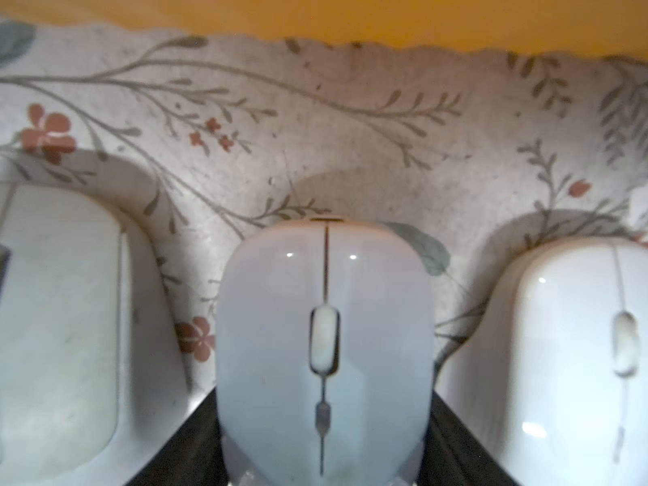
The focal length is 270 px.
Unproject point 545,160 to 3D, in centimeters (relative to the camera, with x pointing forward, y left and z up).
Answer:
(8.3, -6.8, 2.4)

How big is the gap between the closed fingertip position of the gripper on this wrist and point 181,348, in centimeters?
5.5

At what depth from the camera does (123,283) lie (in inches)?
2.81

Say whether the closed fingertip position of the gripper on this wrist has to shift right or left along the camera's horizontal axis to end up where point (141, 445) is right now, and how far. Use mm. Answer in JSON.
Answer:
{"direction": "left", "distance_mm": 52}

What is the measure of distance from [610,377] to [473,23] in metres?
0.096

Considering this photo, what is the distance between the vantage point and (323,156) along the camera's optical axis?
82mm

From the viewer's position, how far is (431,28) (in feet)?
0.228

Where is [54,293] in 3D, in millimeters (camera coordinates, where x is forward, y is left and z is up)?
(67, 66, -11)

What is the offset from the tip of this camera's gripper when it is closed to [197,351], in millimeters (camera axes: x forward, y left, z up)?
(6, 48, 11)

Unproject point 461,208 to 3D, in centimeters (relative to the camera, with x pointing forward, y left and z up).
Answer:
(8.7, -4.4, 1.1)

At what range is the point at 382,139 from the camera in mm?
81

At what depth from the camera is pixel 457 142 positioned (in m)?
0.081

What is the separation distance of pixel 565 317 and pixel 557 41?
0.070 m

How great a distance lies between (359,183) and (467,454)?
0.240 ft

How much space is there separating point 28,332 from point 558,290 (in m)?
0.135

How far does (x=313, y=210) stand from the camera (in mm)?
87

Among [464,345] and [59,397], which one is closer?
[59,397]

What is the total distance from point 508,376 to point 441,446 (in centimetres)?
2.7

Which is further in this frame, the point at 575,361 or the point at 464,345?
the point at 464,345

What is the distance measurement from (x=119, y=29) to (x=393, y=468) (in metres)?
0.130

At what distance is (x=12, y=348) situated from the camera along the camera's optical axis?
6.3cm

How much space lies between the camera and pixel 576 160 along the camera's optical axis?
0.083m

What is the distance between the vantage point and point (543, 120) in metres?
0.080
